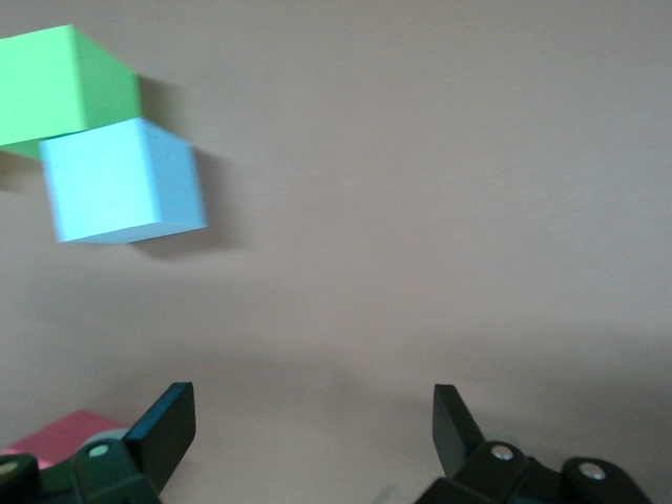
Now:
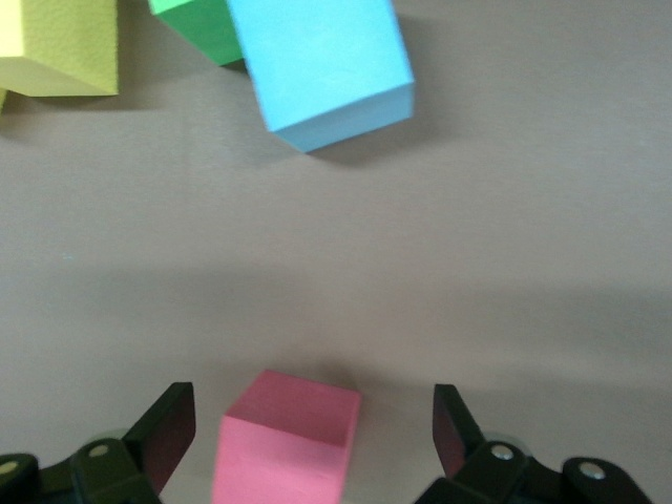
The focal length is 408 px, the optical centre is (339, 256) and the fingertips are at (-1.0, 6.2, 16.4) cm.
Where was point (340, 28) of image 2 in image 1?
[115, 179]
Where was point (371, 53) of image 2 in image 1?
[133, 199]
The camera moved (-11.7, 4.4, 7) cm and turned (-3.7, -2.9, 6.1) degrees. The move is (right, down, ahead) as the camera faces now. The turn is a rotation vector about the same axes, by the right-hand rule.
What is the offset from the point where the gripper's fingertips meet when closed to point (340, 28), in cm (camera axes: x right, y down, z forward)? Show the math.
Same point in image 1: (115, 179)
Lens distortion: small
Corrected for the turn = (115, 179) rotated by (3.7, 2.9, -6.1) degrees = (130, 177)
Parallax in x = 130 - 340 = -210 px
Pixels from centre = 130 - 339 = -209 px
Depth = (focal length * move right - pixels from centre * move ahead) / parallax = (408 * (-11.7) - (-209) * 7) / (-210) = (-4773.6 - (-1463)) / (-210) = -3310.6 / (-210) = 15.8 cm
Right of the camera = (x - centre x) * depth / focal length = (340 - 339) * 15.8 / 408 = 0.0 cm
Down from the camera = (y - centre y) * depth / focal length = (28 - 256) * 15.8 / 408 = -8.8 cm
Offset = (right, down, depth) - fingertips = (0.0, -8.8, 15.8) - (-1.0, 6.2, 16.4) = (1.0, -15.0, -0.6) cm
Between the fingers? no
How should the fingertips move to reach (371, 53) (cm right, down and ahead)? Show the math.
Same point in image 1: (133, 199)
Lens distortion: small
Corrected for the turn = (133, 199) rotated by (3.7, 2.9, -6.1) degrees = (150, 195)
Parallax in x = 150 - 371 = -221 px
Pixels from centre = 150 - 339 = -189 px
Depth = (focal length * move right - pixels from centre * move ahead) / parallax = (408 * (-11.7) - (-189) * 7) / (-221) = (-4773.6 - (-1323)) / (-221) = -3450.6 / (-221) = 15.6 cm
Right of the camera = (x - centre x) * depth / focal length = (371 - 339) * 15.6 / 408 = 1.2 cm
Down from the camera = (y - centre y) * depth / focal length = (53 - 256) * 15.6 / 408 = -7.8 cm
Offset = (right, down, depth) - fingertips = (1.2, -7.8, 15.6) - (-1.0, 6.2, 16.4) = (2.2, -14.0, -0.8) cm
Between the fingers? no
